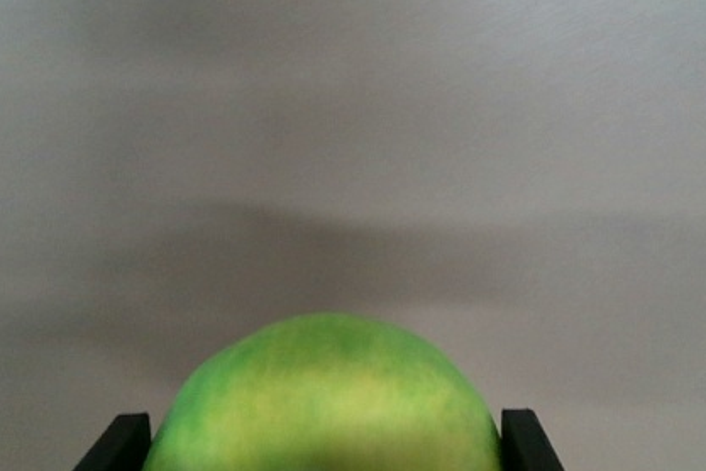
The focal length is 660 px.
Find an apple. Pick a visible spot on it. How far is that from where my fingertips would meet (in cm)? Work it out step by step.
Where the fingertips would meet: pixel (326, 427), depth ≈ 16.4 cm
Apple: pixel (325, 456), depth ≈ 11.8 cm
Ahead = object depth − fingertip depth = 11.8 − 16.4 = -4.6 cm
Right of the fingertips ≈ 0.3 cm
Down from the fingertips ≈ -1.2 cm
Total distance = √(ahead² + right² + down²) = √((-4.6)² + 0.3² + (-1.2)²) = 4.8 cm
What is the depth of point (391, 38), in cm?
21.8
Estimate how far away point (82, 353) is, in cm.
26.1
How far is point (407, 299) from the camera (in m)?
0.247
